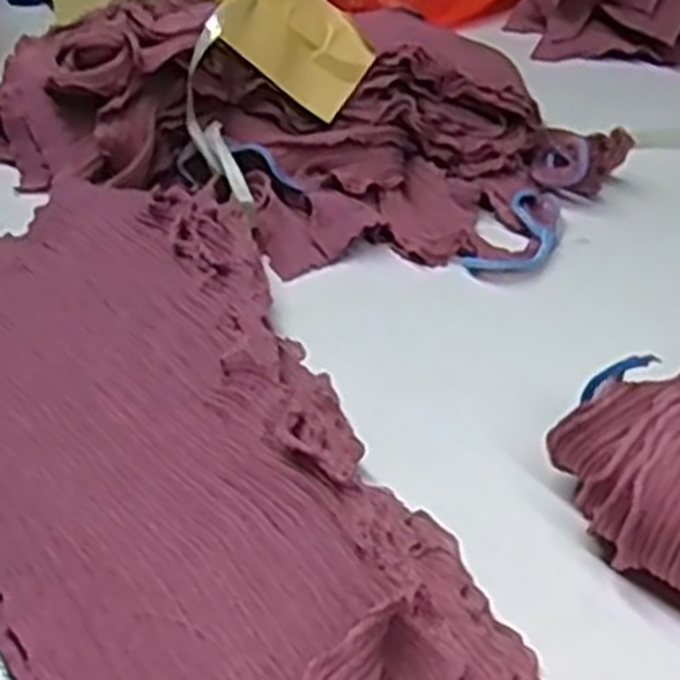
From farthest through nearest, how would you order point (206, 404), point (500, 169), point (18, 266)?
1. point (500, 169)
2. point (18, 266)
3. point (206, 404)

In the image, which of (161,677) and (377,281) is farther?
(377,281)

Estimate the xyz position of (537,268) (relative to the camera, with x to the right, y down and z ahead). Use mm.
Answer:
(112, -41, 576)

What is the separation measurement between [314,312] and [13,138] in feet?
0.910

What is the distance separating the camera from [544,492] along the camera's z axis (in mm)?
433

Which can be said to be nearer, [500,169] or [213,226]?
[213,226]

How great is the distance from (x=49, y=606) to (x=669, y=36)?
69.1cm

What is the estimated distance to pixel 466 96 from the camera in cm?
63.0

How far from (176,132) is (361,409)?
0.256 metres

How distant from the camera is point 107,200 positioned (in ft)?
1.879

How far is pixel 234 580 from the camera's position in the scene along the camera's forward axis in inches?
13.44

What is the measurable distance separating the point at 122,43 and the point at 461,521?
36.4cm

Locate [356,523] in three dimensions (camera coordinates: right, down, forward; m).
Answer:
(0.006, 0.066, 0.351)

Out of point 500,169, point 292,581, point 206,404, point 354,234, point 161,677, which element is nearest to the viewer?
point 161,677

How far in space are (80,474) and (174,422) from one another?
50mm

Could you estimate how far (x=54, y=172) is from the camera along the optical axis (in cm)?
64.2

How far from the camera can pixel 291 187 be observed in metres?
0.590

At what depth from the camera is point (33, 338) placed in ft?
1.569

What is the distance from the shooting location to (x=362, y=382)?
0.479 metres

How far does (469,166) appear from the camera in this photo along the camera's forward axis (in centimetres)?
63.7

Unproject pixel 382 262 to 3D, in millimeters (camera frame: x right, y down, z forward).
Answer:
(24, -46, 582)

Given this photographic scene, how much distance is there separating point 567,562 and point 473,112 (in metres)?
0.335

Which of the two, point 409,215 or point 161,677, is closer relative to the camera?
point 161,677
